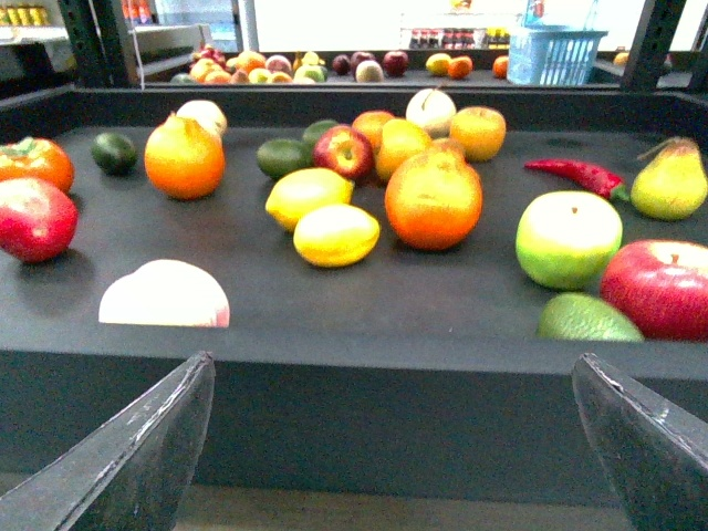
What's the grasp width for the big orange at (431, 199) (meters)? ~0.096 meters
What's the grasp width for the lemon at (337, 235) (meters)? ~0.081 meters
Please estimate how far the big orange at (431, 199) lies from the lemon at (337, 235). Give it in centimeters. ~9.1 centimeters
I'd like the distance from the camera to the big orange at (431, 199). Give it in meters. ~0.398 meters
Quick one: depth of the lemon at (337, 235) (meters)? ~0.395 meters
